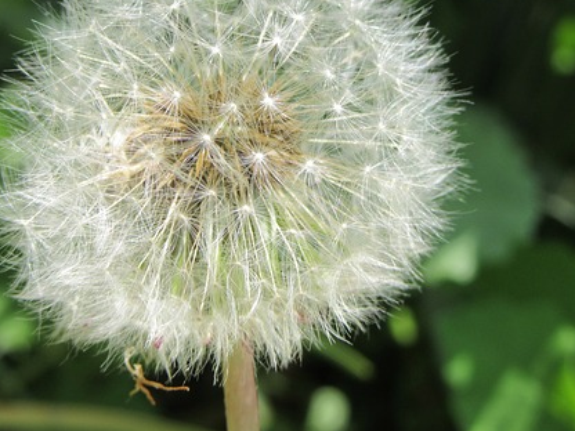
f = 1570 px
Q: Please report the distance between the lens and the broad green leaf at x=488, y=200.
A) 21.4 cm
B) 34.7 cm
C) 56.3 cm
A: A) 21.4 cm
Q: Please report the distance between the lens and the brown seed head center at x=214, y=140.
A) 7.4 cm
B) 14.2 cm
A: B) 14.2 cm
Q: Please report the distance between the lens and the dandelion seed at x=227, y=152.
A) 7.5 cm
B) 26.6 cm
C) 14.1 cm
D) 4.0 cm
A: C) 14.1 cm
Q: Please estimate the real-world length of the brown seed head center at x=214, y=140, taking its longest visible dimension.
A) 1.6 cm
B) 6.3 cm
C) 3.2 cm
D) 12.4 cm
A: A) 1.6 cm
